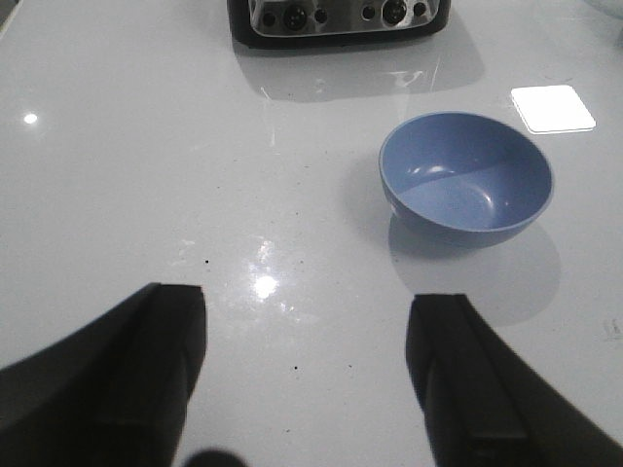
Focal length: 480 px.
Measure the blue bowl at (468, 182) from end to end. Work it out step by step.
Real span ≈ 13.0 cm
Edges: (380, 162), (550, 196)
Apparent span = √((550 - 380)² + (196 - 162)²) = 173 px
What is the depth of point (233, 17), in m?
0.558
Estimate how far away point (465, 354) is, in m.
0.087
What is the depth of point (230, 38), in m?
0.612
